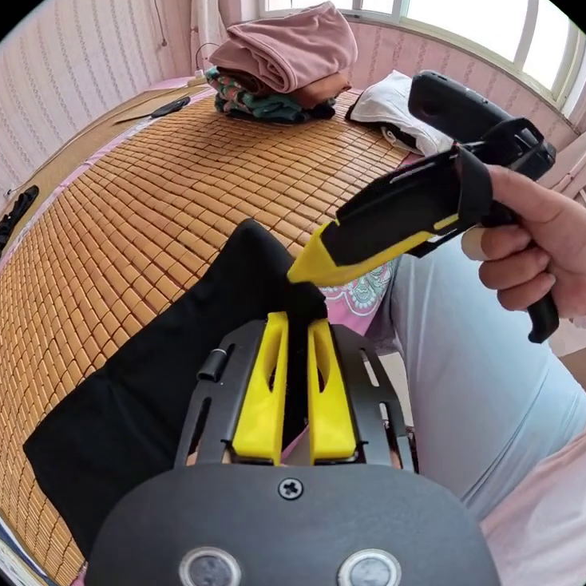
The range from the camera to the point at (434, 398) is 232 mm.
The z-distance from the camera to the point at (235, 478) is 44 mm.
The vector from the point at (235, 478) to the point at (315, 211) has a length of 414 mm.
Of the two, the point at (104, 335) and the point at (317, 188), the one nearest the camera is the point at (104, 335).
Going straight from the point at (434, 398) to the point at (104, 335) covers 513 mm.
